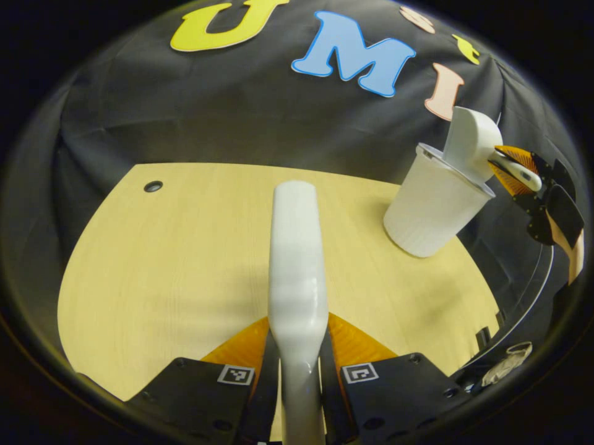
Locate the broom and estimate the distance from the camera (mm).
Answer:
[296, 247], 130 mm

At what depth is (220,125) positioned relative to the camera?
18.73 inches

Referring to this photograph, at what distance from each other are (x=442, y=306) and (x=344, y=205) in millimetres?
414

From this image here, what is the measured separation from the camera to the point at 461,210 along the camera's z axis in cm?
30.8

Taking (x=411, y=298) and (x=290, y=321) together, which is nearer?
(x=290, y=321)

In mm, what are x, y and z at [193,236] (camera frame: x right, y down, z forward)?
(-212, 32, 360)

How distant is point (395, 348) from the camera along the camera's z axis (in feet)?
0.816

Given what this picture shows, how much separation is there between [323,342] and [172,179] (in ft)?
1.901

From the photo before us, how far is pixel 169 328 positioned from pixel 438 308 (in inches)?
21.26

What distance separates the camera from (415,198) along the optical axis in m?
0.380

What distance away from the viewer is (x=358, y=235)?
0.467 metres

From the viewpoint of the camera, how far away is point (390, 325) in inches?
11.35

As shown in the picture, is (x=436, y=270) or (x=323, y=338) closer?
(x=323, y=338)

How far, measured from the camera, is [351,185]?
0.654 metres

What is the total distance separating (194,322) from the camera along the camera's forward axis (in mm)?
234

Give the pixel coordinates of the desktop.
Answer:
(160,259)

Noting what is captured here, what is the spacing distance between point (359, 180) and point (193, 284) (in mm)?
658

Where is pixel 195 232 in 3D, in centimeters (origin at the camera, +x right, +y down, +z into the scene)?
(-21.0, 2.4, 36.9)

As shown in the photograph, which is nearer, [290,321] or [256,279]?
[290,321]
